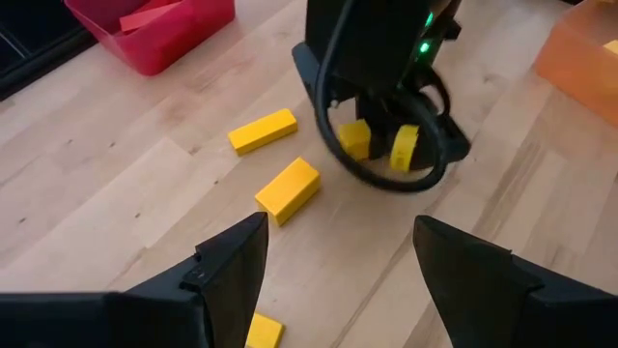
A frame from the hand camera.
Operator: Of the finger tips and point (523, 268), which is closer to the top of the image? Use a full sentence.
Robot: The finger tips are nearer the top of the image than point (523, 268).
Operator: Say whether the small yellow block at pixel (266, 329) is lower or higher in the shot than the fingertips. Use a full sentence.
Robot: The small yellow block at pixel (266, 329) is lower in the shot.
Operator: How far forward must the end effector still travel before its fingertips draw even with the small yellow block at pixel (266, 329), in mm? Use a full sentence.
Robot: Along where the gripper points, the separation between its tips and the small yellow block at pixel (266, 329) is 98 mm.
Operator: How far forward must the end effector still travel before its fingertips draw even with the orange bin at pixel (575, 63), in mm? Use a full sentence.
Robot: Along where the gripper points, the separation between its tips and the orange bin at pixel (575, 63) is 286 mm.
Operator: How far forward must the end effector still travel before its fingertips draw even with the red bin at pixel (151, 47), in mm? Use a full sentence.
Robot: Along where the gripper points, the separation between its tips and the red bin at pixel (151, 47) is 313 mm.
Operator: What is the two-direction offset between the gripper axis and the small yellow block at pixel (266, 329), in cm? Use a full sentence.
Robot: To center the small yellow block at pixel (266, 329) on the tool axis, the gripper moves 4.7 cm left and 14.6 cm down.
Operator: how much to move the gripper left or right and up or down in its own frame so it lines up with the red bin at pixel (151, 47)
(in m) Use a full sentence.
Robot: The sideways and vertical offset from the gripper's axis to the red bin at pixel (151, 47) is 0.208 m left and 0.075 m up.
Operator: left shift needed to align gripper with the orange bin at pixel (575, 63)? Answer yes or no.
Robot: no
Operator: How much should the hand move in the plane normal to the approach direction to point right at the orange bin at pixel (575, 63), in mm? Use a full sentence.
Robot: Aligning the claw with the orange bin at pixel (575, 63) in the tool frame takes 294 mm right and 57 mm up.
